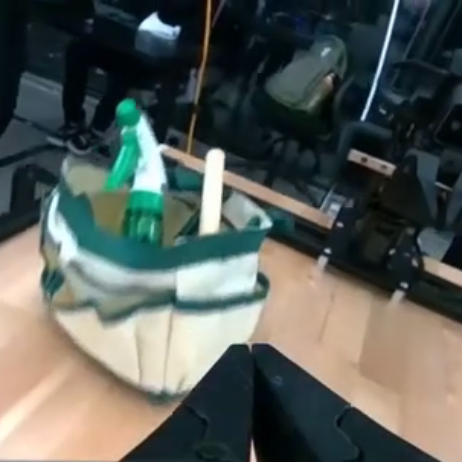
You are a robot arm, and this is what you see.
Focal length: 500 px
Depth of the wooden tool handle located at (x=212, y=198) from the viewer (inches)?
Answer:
16.0
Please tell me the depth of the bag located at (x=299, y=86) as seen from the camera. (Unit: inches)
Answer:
101.5
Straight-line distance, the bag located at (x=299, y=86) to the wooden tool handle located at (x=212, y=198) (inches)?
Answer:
95.4
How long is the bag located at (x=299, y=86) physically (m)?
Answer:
0.460
